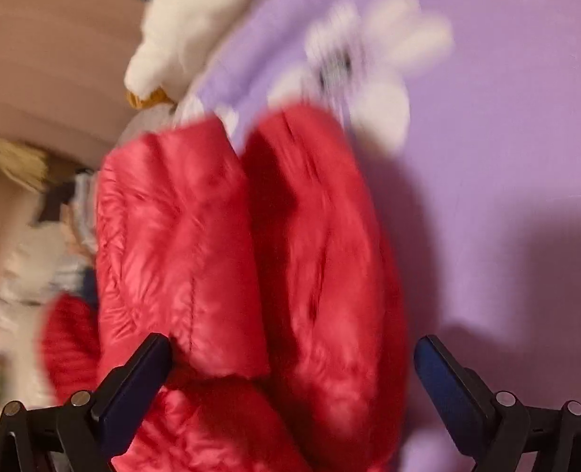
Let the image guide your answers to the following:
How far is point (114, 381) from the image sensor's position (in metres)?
0.07

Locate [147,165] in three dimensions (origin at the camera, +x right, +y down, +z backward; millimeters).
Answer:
(-76, -38, -136)

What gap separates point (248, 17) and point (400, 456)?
502mm

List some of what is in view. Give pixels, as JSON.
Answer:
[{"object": "jacket", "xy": [259, 270]}]

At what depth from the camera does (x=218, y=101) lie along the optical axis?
0.40 meters

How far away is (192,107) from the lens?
1.379 feet

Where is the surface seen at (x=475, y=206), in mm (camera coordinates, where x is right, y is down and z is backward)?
(96, -17, -127)

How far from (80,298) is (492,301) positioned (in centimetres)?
78.1

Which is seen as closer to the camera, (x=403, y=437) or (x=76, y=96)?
(x=403, y=437)

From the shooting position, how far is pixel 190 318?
0.347 ft

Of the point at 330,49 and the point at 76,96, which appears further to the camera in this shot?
the point at 76,96

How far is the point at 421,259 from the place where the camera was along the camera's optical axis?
0.473 feet

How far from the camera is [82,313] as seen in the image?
21.70 inches

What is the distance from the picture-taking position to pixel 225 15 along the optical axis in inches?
13.25

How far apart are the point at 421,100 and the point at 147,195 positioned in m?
0.18

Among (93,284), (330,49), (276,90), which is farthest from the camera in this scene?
(93,284)

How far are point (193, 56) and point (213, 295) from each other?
480mm

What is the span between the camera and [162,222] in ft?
0.42
